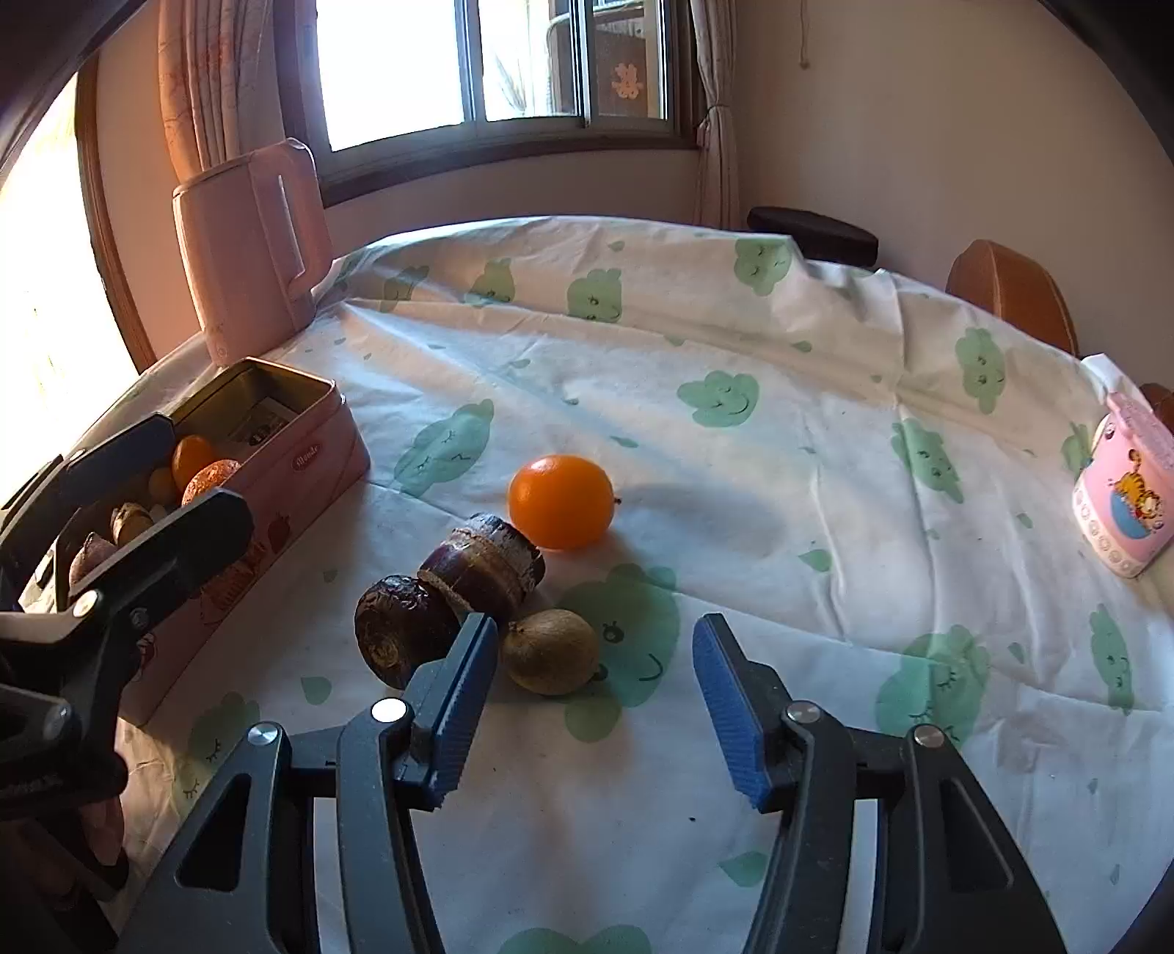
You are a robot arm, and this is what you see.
If a function returns true when its first argument is farther from the camera, does `check(the round orange at pixel 560,498, the pink kettle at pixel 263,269)` return true? no
Shifting the round orange at pixel 560,498 which way, left or right in the camera view, would widen the horizontal gap between it and the pink kettle? right
If a depth image from this camera shows near things brighter, would the pink kettle appear darker than the round orange at pixel 560,498? yes
Once the image is turned upside down by a half-turn rotation, is the round orange at pixel 560,498 on the left or right of the pink kettle? left
